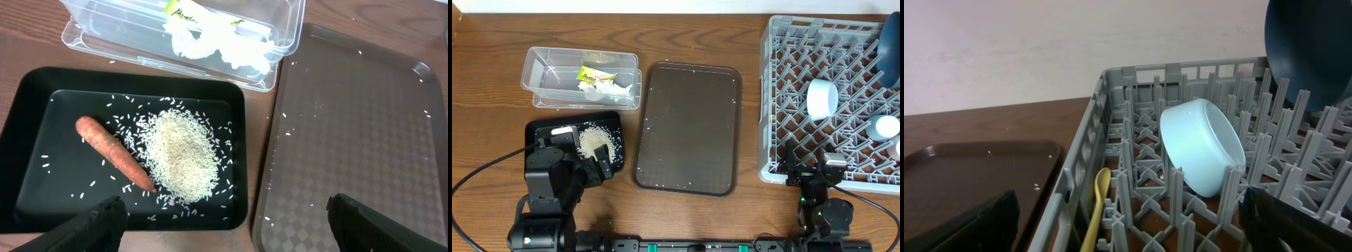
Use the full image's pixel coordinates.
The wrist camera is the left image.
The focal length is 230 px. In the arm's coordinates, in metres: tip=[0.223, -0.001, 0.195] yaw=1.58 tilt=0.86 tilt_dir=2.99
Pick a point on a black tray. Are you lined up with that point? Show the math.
Black tray: pixel (29, 174)
Where the gripper would land, going straight down: (194, 214)
Offset right in the picture ~ -0.197 m
Offset up in the picture ~ 0.041 m
Picture right, in the arm's axes = (cos(yaw), sin(yaw)) = (cos(1.58), sin(1.58)) = (-0.009, 1.000)
Picture up, in the arm's axes = (-sin(yaw), cos(yaw)) = (-1.000, -0.009)
Move = offset right * picture right + offset up * picture up = -0.197 * (-0.009, 1.000) + 0.041 * (-1.000, -0.009) = (-0.039, -0.197) m
Goal = tip + move = (0.223, -0.001) + (-0.039, -0.197) = (0.184, -0.198) m
Distance to move = sqrt((-0.039)**2 + (-0.197)**2) = 0.201 m
Lined up (within 0.02 m)? 0.201 >= 0.02, so no
